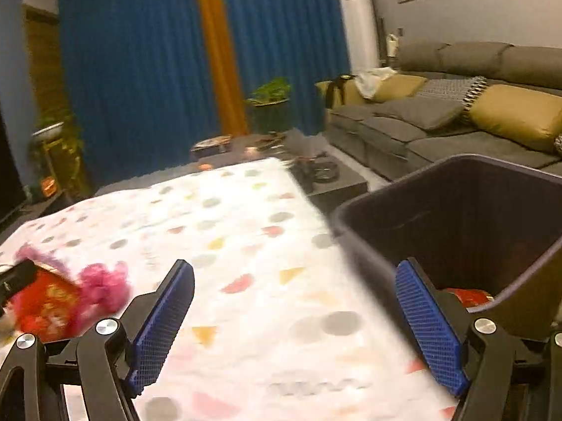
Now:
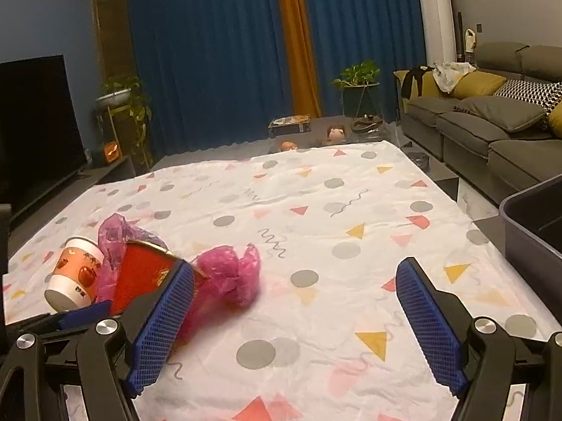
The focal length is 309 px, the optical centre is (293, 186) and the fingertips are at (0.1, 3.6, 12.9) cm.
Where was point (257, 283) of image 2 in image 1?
[123, 292]
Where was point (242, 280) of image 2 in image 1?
[109, 289]
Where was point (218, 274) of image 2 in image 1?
[89, 285]
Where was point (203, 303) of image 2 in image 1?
[84, 309]
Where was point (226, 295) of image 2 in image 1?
[99, 302]
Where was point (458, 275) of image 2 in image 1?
[291, 277]
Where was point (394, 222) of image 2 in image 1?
[251, 234]
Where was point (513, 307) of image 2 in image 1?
[338, 304]
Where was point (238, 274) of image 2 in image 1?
[104, 284]
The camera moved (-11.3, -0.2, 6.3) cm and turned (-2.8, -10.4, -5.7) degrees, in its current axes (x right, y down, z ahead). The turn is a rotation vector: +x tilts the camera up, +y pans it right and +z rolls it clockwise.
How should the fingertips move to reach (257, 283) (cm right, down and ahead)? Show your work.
Same point in image 1: (123, 292)
Lens distortion: too large to triangulate
Depth ≈ 28.7 cm
Right of the camera ≈ -3.5 cm
Down from the camera ≈ 9.4 cm
From the fingertips = (right, down, depth) - fingertips = (-3.5, 9.4, 28.7) - (0.1, 3.6, 12.9) = (-3.6, 5.8, 15.8) cm
If I closed now, would that point be between the fingertips? no
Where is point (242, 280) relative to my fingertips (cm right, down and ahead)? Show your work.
Same point in image 1: (109, 289)
Lens distortion: too large to triangulate
Depth ≈ 26.5 cm
Right of the camera ≈ -4.6 cm
Down from the camera ≈ 8.4 cm
From the fingertips = (right, down, depth) - fingertips = (-4.6, 8.4, 26.5) - (0.1, 3.6, 12.9) = (-4.7, 4.8, 13.6) cm
If I closed now, would that point be between the fingertips? no
